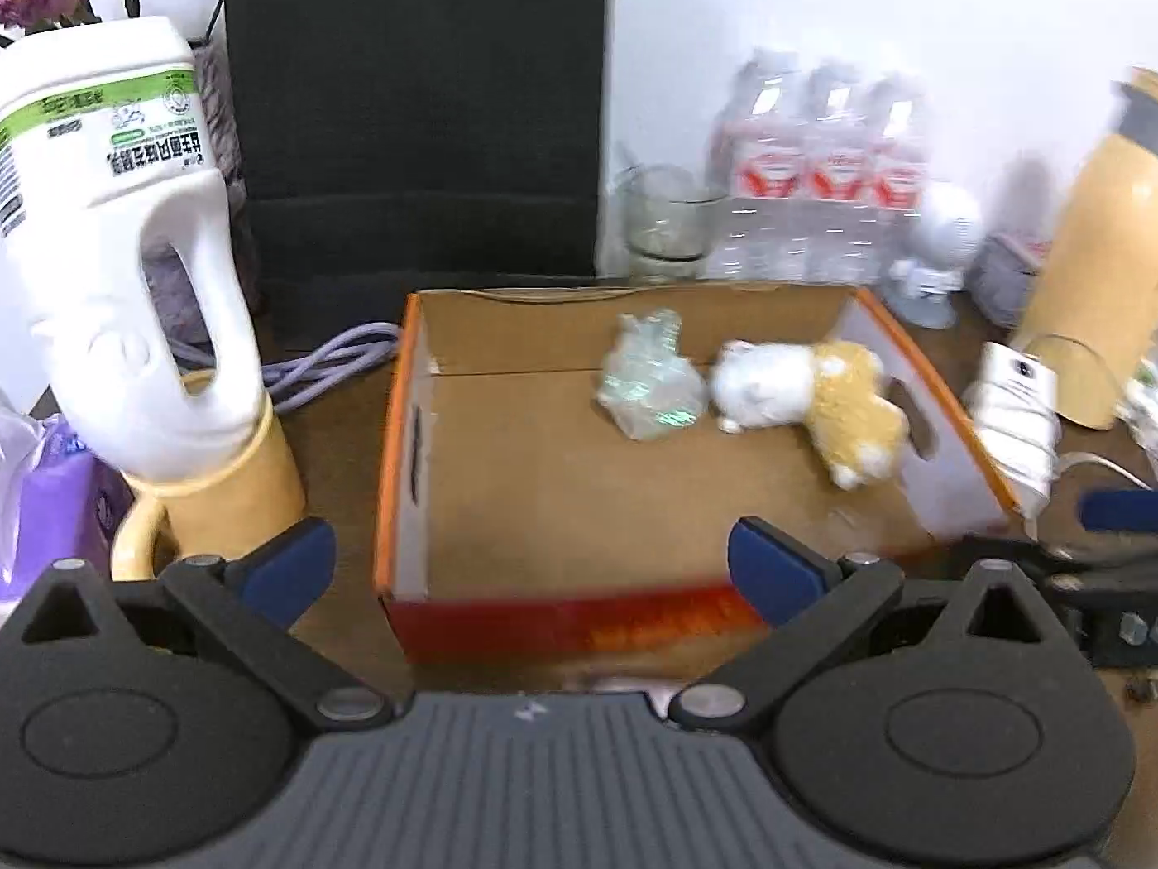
**Sweeping the white detergent jug seen at (93, 124) away from the plush toy seen at (824, 386) means moving it which way in the image, right or left?**
Left.

**Using screen coordinates where y increases downward, is the dy needed to move a cursor from the white detergent jug seen at (93, 124) to the yellow mug seen at (227, 512) positive or negative?**
Positive.

**If the yellow mug seen at (227, 512) is tapped gently on its right side as the camera sees it, so it shifts a bit, are the plush toy seen at (824, 386) and the yellow mug seen at (227, 512) further apart or closer together afterwards?**
Further apart.

**Does a leftward nudge carry the yellow mug seen at (227, 512) away from the centre or toward the centre of the image?**
Away from the centre.

**If the image centre were the origin and the x-axis pointed left, would the white detergent jug seen at (93, 124)'s x value be negative or positive?**
Positive.

**First claim: the plush toy seen at (824, 386) is closer to the camera than the white detergent jug seen at (93, 124). Second claim: the white detergent jug seen at (93, 124) is closer to the camera than the plush toy seen at (824, 386). Which should be accepted, the second claim or the first claim?**
The second claim.

